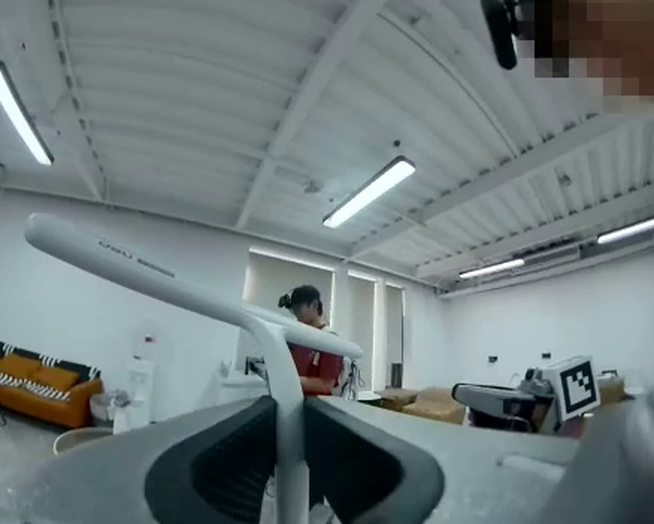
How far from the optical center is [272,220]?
3.057m

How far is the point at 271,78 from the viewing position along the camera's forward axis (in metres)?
1.301

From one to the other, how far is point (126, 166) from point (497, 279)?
20.547ft

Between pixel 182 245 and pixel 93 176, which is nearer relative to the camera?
pixel 93 176

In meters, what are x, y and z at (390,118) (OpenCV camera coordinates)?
(0.516, -1.114, 1.634)

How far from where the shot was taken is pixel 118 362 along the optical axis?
1.733 metres

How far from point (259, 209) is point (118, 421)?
263.4cm

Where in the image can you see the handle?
(290, 508)

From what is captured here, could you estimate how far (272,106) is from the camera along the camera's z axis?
1515 millimetres

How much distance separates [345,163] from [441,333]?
4.695 metres

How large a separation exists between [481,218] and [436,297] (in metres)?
2.933

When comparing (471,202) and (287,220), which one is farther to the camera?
(287,220)

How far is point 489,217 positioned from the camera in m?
2.759

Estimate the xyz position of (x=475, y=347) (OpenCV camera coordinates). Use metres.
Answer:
(3.306, 1.764, 4.406)

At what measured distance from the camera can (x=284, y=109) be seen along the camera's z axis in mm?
1555

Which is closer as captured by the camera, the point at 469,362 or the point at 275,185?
the point at 275,185

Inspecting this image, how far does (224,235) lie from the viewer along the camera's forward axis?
2952 millimetres

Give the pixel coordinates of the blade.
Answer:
(142, 269)

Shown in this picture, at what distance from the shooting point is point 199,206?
8.690ft
